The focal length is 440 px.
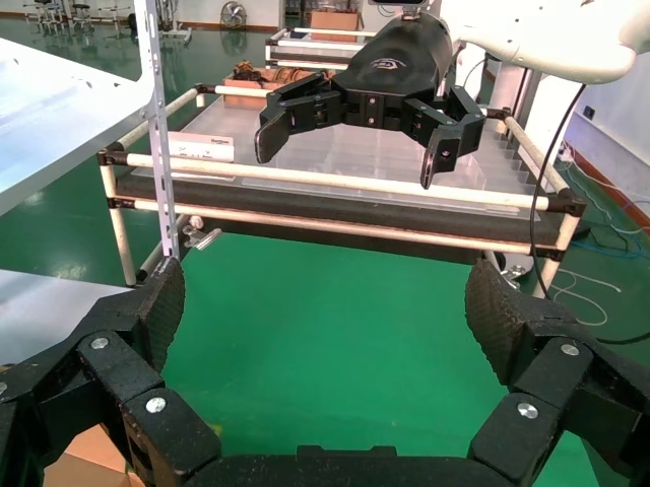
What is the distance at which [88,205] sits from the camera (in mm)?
2401

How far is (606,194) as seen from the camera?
294.3cm

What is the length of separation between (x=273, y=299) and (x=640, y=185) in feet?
9.094

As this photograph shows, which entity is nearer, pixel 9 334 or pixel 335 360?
pixel 335 360

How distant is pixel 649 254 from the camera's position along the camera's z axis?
241.2 centimetres

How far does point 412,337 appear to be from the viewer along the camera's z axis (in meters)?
0.643

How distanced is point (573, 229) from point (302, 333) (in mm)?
653

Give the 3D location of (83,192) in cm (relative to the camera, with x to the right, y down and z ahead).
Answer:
(-140.8, -29.9, 250.3)

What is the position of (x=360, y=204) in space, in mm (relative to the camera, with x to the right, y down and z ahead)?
(77, -87, 997)

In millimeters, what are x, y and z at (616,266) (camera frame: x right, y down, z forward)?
(1472, 116, 2289)

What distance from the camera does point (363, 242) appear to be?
100.0 cm

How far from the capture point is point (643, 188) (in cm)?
261.7

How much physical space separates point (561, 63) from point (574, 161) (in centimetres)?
324.0

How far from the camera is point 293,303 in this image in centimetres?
67.7

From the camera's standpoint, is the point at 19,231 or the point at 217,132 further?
the point at 19,231

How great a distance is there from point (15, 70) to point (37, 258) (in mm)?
1713

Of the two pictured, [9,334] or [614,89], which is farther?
[614,89]

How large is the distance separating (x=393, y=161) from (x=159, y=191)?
0.682m

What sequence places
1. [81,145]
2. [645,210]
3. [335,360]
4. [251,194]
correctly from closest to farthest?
[81,145]
[335,360]
[251,194]
[645,210]

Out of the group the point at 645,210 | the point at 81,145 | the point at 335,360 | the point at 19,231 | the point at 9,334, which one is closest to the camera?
the point at 81,145

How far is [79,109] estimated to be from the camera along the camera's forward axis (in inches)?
21.44

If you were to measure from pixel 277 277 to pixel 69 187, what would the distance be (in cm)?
235.7

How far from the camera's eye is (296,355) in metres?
0.597
